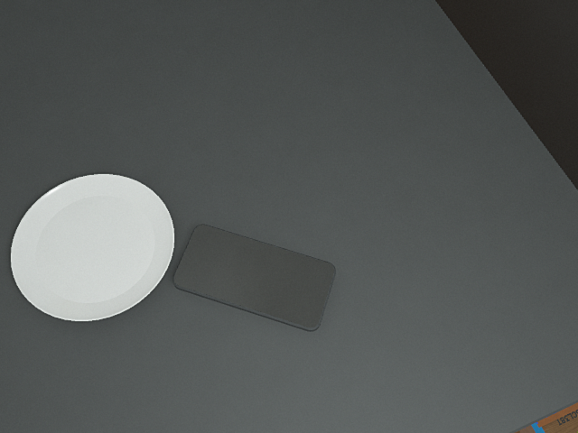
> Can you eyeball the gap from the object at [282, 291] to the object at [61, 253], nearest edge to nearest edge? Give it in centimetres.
0.9cm
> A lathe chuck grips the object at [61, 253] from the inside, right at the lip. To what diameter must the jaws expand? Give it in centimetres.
16.1cm
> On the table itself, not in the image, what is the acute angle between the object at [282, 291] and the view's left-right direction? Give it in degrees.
18°
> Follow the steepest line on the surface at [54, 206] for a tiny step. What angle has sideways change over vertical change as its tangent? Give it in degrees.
68°
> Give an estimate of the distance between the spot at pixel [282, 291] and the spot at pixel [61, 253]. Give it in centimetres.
22.9cm
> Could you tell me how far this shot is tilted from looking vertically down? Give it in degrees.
28°
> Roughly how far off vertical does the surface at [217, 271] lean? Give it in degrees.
90°
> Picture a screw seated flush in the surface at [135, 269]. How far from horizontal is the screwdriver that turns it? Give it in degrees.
90°
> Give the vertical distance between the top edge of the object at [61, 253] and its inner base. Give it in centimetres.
0.9cm
